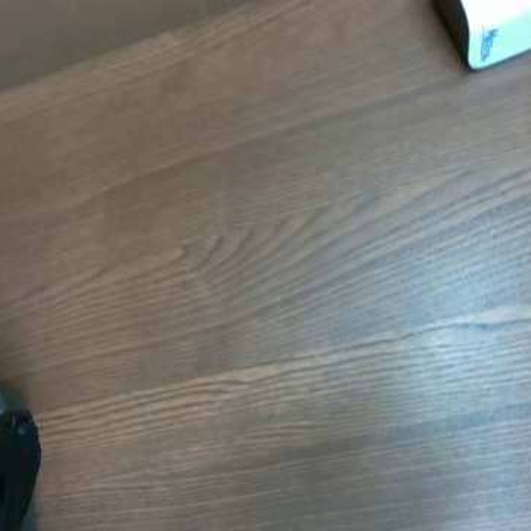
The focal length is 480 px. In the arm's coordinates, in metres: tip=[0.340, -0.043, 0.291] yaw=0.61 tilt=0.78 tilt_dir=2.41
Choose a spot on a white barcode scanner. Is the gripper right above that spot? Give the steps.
White barcode scanner: at (497, 28)
Spot straight below the gripper: (362, 421)
Gap right in the picture ≈ 0.124 m
Gap up in the picture ≈ 0.309 m
Picture right, in the arm's axes = (cos(yaw), sin(yaw)) = (cos(0.61), sin(0.61)) = (0.820, 0.573)
Picture up, in the arm's axes = (-sin(yaw), cos(yaw)) = (-0.573, 0.820)
Move = gap right * picture right + gap up * picture up = 0.124 * (0.820, 0.573) + 0.309 * (-0.573, 0.820) = (-0.075, 0.324) m
Goal = tip + move = (0.340, -0.043) + (-0.075, 0.324) = (0.265, 0.281) m
Length of the move = sqrt((-0.075)^2 + 0.324^2) = 0.333 m
Lined up (within 0.02 m)? 0.333 >= 0.02, so no
